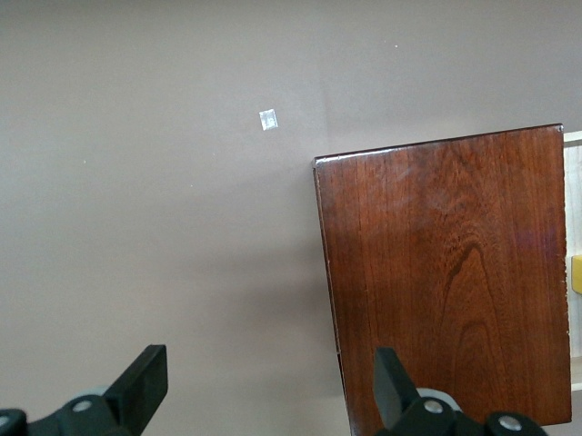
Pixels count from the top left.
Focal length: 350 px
Seen from the camera, the point at (552, 170) lies at a depth of 36.3 cm.
Seen from the camera, the point at (396, 200) lies at a depth of 37.1 cm.
Seen from the camera, the point at (508, 376) lies at a depth of 39.8 cm.
Seen from the camera, the point at (368, 52) lies at a depth of 54.6 cm.
Seen from the camera, the point at (184, 142) lies at a depth of 57.2 cm.
Seen from the camera, the point at (212, 69) lies at a depth of 55.5 cm.
Measured in 3D, the distance from the point at (270, 263) to the point at (508, 376) is 36.4 cm.
The point at (270, 263) sits 59.9 cm from the camera.
